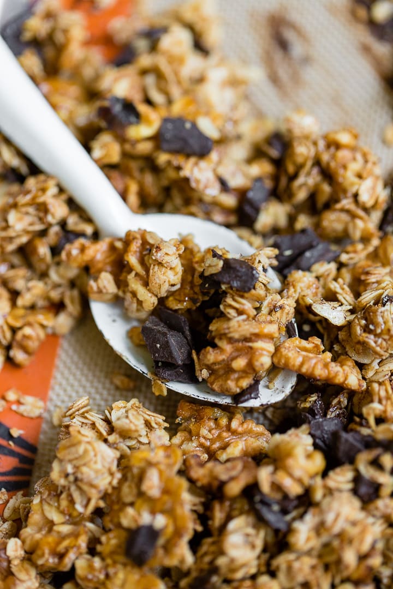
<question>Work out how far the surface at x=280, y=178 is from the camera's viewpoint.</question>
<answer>About 30.9 cm.</answer>
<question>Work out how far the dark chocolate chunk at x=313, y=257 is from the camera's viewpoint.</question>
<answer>About 28.4 cm.</answer>
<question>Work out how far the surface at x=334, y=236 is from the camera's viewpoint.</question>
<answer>About 30.2 cm.</answer>
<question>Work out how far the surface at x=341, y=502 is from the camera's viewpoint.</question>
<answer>About 22.7 cm.</answer>
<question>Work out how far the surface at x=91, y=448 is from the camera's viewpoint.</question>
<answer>About 24.0 cm.</answer>
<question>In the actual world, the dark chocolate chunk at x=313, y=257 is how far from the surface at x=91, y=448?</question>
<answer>About 9.4 cm.</answer>
